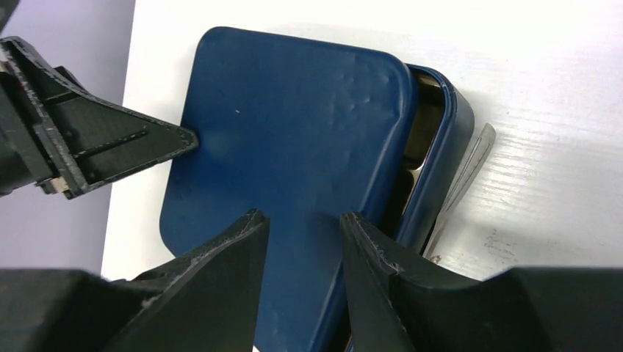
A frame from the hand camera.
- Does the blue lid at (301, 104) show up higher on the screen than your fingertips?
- Yep.
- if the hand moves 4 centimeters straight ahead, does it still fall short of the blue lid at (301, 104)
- Yep.
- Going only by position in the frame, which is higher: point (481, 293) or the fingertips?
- The fingertips.
